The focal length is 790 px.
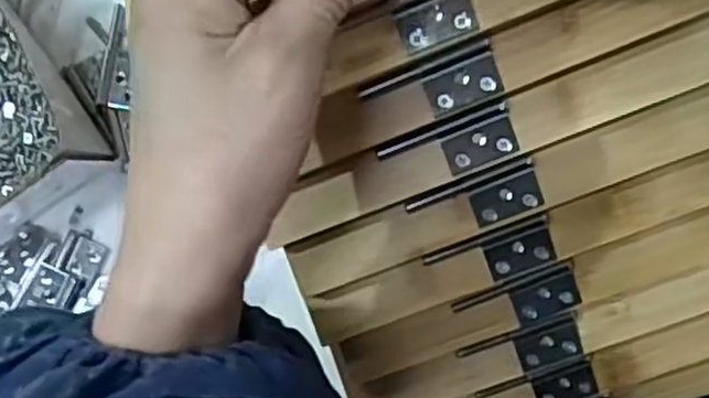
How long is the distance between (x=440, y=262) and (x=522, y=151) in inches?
2.39

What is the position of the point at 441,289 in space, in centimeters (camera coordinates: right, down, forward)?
(3.9, 4.1, 35.3)

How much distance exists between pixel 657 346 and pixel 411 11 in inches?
8.18

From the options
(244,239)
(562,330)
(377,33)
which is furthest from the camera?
(562,330)

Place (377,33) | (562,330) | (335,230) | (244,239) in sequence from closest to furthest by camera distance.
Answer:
(244,239)
(377,33)
(335,230)
(562,330)

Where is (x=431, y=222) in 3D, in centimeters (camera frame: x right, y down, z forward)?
(3.3, 1.0, 33.6)

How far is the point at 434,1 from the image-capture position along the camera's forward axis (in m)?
0.30

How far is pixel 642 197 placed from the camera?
34.5cm

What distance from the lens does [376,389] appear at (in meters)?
0.37

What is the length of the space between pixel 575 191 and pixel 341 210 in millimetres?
100

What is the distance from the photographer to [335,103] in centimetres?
31.1

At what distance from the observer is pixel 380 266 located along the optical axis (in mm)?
342

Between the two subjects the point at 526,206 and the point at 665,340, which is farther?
the point at 665,340

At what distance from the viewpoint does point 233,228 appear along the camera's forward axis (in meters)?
0.21

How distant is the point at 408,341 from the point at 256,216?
0.17m

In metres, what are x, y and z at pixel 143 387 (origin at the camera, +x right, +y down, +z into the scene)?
(-0.053, 0.047, 0.197)

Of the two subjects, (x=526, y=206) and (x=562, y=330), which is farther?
(x=562, y=330)

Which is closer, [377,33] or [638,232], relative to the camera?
[377,33]

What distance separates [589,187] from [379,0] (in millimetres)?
122

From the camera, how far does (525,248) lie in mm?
346

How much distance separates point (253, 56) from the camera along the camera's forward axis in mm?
210

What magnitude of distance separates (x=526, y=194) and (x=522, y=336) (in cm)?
7.4

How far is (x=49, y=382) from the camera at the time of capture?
0.20 meters
